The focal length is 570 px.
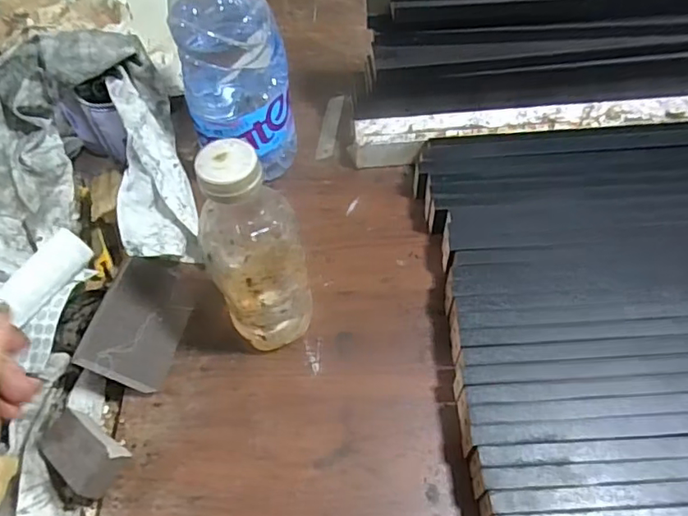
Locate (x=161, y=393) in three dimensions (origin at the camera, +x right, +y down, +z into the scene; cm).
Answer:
(-15.7, 11.7, 48.9)

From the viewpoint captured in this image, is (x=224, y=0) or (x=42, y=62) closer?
(x=224, y=0)

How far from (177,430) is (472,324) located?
0.261 meters

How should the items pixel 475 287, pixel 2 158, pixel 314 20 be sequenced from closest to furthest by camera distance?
pixel 475 287
pixel 2 158
pixel 314 20

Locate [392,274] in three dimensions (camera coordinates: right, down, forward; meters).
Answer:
(0.047, 0.015, 0.549)

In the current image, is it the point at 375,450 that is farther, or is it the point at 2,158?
the point at 2,158

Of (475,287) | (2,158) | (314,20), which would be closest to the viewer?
(475,287)

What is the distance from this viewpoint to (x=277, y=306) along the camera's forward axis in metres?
0.446

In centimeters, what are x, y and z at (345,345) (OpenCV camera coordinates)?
(0.1, 7.8, 51.0)

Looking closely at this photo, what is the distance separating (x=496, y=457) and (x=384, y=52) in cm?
37.4

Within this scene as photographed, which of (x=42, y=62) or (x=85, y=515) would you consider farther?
(x=42, y=62)

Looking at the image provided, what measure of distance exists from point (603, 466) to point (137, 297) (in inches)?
15.25

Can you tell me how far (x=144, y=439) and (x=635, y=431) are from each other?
38.4 cm

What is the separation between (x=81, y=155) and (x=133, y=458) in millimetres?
374

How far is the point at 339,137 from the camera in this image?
25.26 inches

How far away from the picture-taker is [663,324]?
1.541 ft

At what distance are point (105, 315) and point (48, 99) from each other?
0.226 m

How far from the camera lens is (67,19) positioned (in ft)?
2.060

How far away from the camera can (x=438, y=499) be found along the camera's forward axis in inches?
17.12

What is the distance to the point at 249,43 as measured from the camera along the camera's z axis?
1.589 feet

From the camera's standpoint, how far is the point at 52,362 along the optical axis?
48.8cm

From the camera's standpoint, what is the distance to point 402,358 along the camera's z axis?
501 millimetres

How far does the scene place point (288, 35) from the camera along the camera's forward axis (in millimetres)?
741
